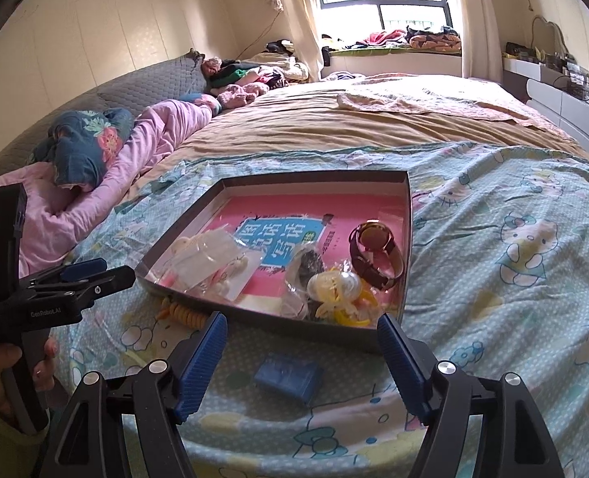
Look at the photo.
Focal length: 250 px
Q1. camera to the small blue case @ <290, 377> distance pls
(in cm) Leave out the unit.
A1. 15.3

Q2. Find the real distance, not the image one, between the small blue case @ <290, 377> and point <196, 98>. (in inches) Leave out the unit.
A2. 58.5

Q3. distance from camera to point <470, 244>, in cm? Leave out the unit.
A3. 21.8

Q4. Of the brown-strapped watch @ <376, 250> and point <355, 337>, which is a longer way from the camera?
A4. brown-strapped watch @ <376, 250>

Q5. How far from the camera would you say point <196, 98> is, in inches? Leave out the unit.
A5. 47.0

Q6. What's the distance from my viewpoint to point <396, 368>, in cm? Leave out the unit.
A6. 8.3

